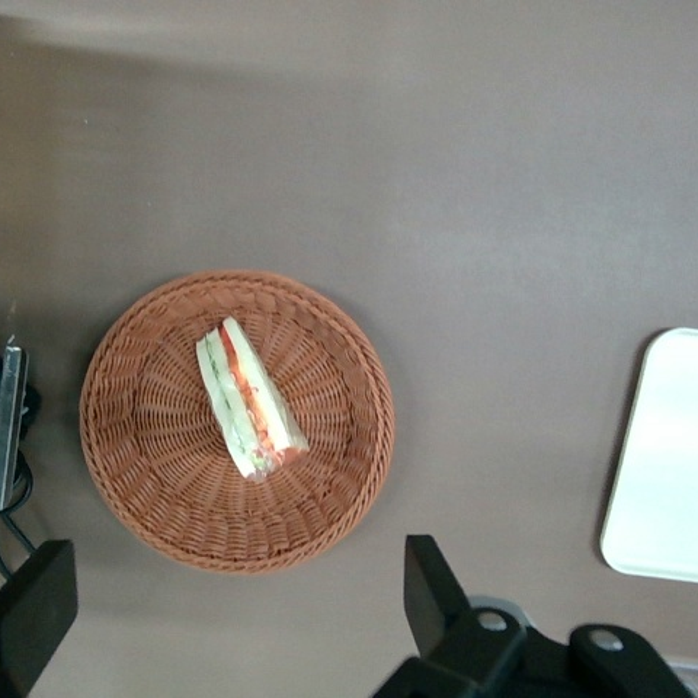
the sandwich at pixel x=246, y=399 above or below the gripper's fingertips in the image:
Above.
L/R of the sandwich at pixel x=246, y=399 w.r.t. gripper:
Left.
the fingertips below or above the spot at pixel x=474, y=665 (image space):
Above.
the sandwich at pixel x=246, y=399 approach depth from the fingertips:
12.3 inches.
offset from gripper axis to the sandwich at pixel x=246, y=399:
Left: 1.7 inches, then down: 1.4 inches.
